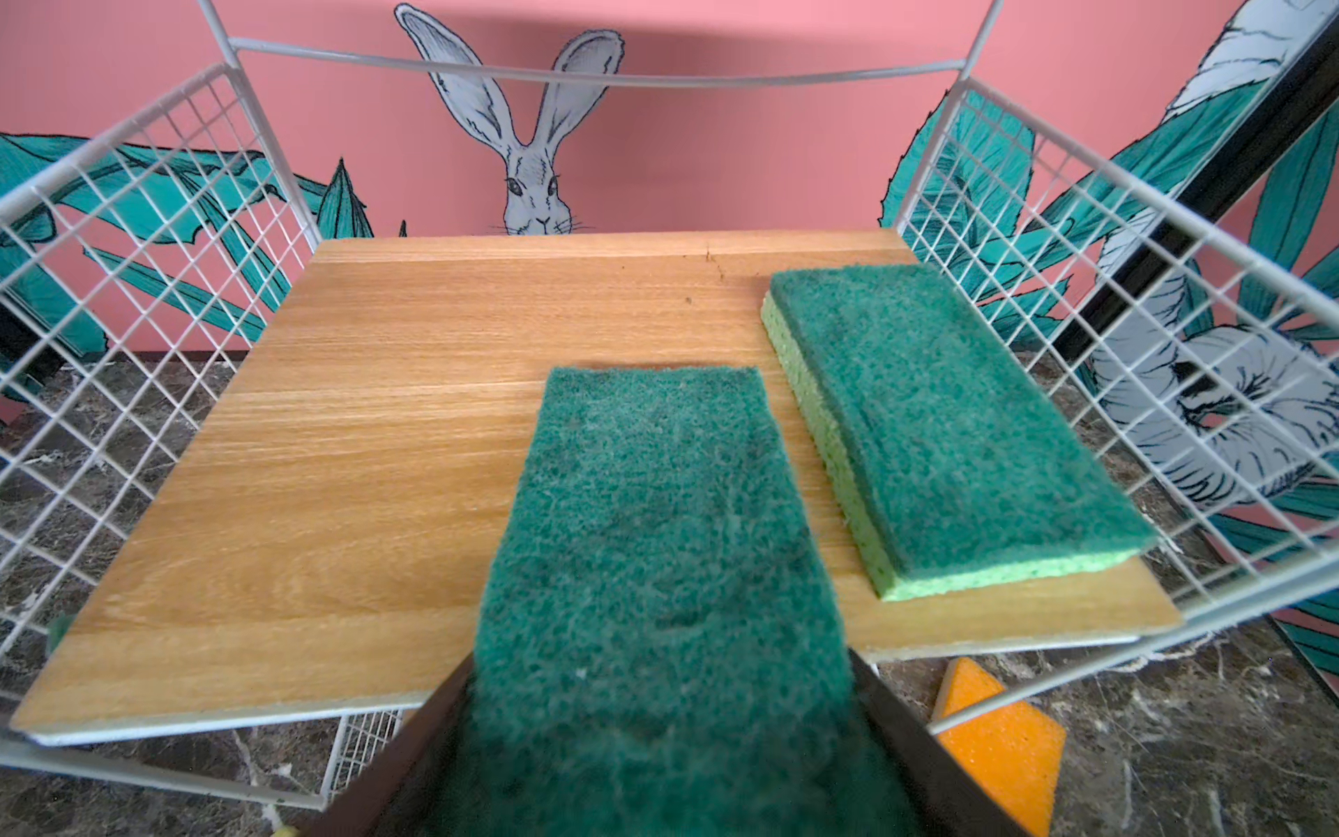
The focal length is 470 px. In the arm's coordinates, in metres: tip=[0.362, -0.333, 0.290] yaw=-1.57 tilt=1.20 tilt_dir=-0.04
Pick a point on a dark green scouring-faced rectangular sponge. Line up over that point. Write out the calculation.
Dark green scouring-faced rectangular sponge: pixel (653, 507)
Where the gripper would land: (642, 705)
Error right in the image ≈ 0.000 m
Error up in the image ≈ 0.030 m
Image right, in the arm's axes = (cos(yaw), sin(yaw)) = (cos(-1.57), sin(-1.57)) = (0.001, -1.000)
Image up, in the arm's axes = (-sin(yaw), cos(yaw)) = (1.000, 0.001)
Move = error right * image right + error up * image up = 0.000 * (0.001, -1.000) + 0.030 * (1.000, 0.001) = (0.030, 0.000) m
New position = tip + move = (0.362, -0.333) + (0.030, 0.000) = (0.392, -0.333) m
Distance to move = sqrt(0.030^2 + 0.000^2) = 0.030 m
Lined up already (within 0.02 m)? 0.030 >= 0.02, so no
